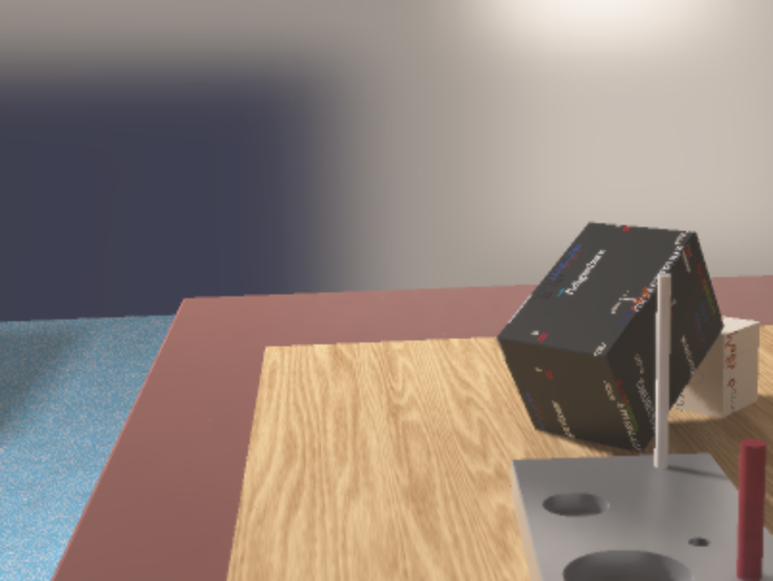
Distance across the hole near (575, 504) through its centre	2 centimetres
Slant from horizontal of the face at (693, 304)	90 degrees
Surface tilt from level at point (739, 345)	90 degrees
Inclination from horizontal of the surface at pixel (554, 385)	59 degrees
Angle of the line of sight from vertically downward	79 degrees
